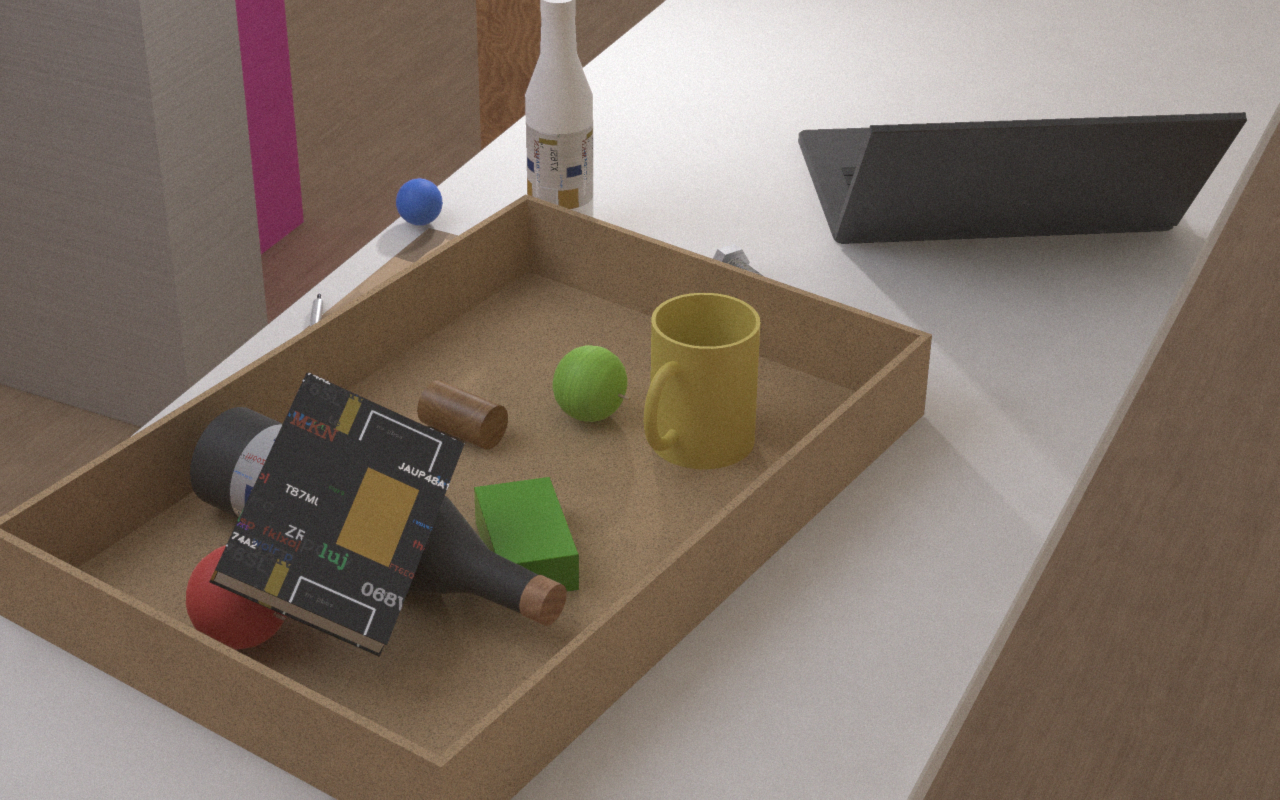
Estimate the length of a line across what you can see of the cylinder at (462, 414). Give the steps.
Actual size ~ 7.1 cm
Edges: (420, 396), (504, 432)
Apparent size = sqrt((504 - 420)**2 + (432 - 396)**2) = 91 px
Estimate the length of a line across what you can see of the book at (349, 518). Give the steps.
Actual size ~ 11.9 cm
Edges: (258, 477), (422, 551)
Apparent size = sqrt((422 - 258)**2 + (551 - 477)**2) = 180 px
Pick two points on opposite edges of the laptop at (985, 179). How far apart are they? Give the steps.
Actual size ~ 36.9 cm
Edges: (814, 186), (1213, 170)
Apparent size = sqrt((1213 - 814)**2 + (186 - 170)**2) = 399 px
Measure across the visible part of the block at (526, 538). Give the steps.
Actual size ~ 6.0 cm
Edges: (485, 544), (569, 532)
Apparent size = sqrt((569 - 485)**2 + (544 - 532)**2) = 85 px
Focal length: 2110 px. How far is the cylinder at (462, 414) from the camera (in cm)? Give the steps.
Depth = focal length * actual size / apparent size = 2110 * 7.1 / 91 = 164.6 cm
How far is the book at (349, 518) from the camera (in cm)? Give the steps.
Depth = focal length * actual size / apparent size = 2110 * 11.9 / 180 = 139.5 cm
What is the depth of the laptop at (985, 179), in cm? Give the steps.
Depth = focal length * actual size / apparent size = 2110 * 36.9 / 399 = 195.1 cm
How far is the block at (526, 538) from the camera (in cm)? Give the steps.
Depth = focal length * actual size / apparent size = 2110 * 6.0 / 85 = 148.9 cm
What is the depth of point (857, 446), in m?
1.595
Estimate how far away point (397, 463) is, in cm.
143.7
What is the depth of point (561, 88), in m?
1.832
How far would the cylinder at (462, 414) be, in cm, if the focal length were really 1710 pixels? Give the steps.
Depth = focal length * actual size / apparent size = 1710 * 7.1 / 91 = 133.4 cm
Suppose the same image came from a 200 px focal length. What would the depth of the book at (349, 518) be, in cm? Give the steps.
Depth = focal length * actual size / apparent size = 200 * 11.9 / 180 = 13.2 cm
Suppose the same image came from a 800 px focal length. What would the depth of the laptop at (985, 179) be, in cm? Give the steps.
Depth = focal length * actual size / apparent size = 800 * 36.9 / 399 = 74.0 cm
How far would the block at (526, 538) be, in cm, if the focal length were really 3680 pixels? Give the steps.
Depth = focal length * actual size / apparent size = 3680 * 6.0 / 85 = 259.8 cm
